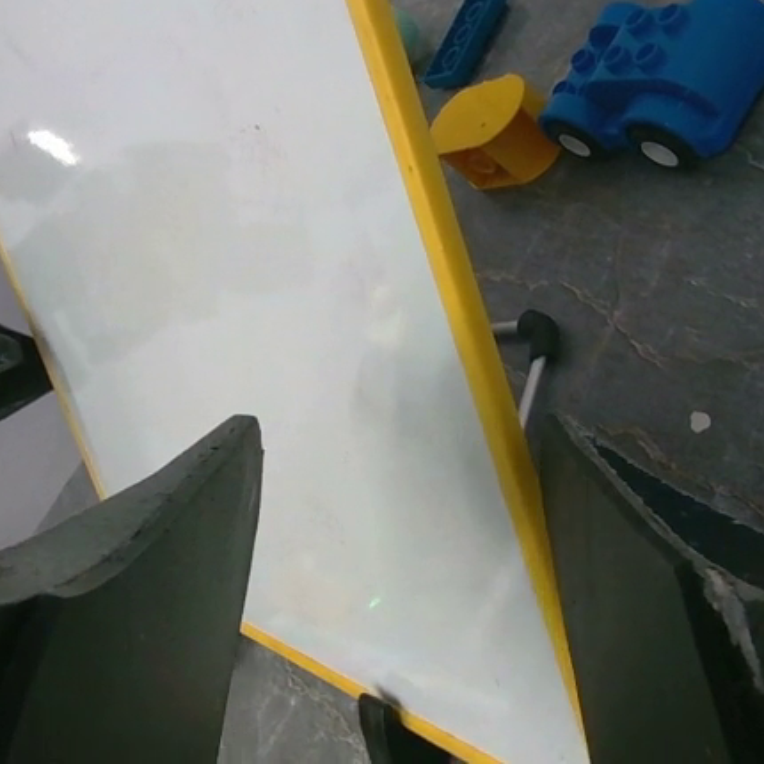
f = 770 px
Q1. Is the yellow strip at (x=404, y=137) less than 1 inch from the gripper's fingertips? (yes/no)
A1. No.

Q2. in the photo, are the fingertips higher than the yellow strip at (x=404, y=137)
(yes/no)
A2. No.

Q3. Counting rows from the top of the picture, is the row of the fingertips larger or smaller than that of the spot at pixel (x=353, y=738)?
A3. Smaller.

